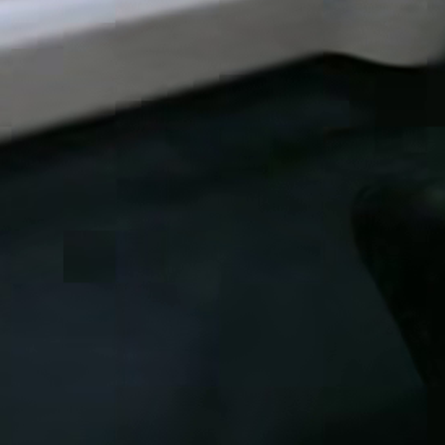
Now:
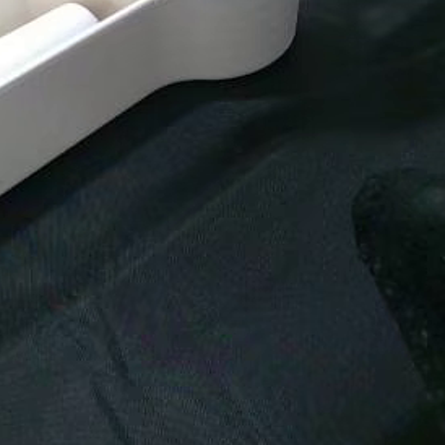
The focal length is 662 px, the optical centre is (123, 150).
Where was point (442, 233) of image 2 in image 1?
on the gripper
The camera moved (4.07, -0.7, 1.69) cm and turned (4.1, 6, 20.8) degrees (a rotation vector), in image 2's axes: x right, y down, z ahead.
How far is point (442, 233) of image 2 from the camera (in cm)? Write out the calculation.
Match in image 1: it moves with the camera, so can't triangulate
Estimated depth ≈ 7.8 cm
